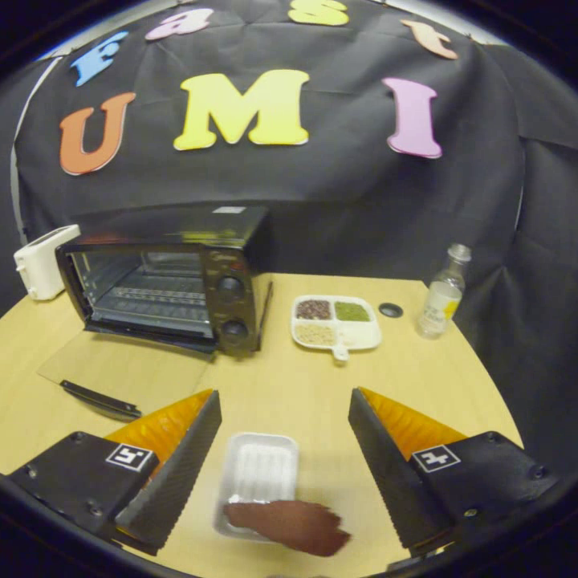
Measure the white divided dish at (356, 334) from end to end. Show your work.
Physical size ≈ 15.8 cm
Edge pixels: (291, 328), (379, 328)
Size in pixels = 379 − 291 = 88 px
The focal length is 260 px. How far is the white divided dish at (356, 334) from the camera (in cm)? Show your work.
Depth = focal length × physical size / size in pixels = 260 × 15.8 / 88 = 46.7 cm
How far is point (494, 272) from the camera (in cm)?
68.0
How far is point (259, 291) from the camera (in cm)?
38.7
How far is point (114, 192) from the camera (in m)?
0.588
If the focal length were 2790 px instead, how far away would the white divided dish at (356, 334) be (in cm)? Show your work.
Depth = focal length × physical size / size in pixels = 2790 × 15.8 / 88 = 500.9 cm
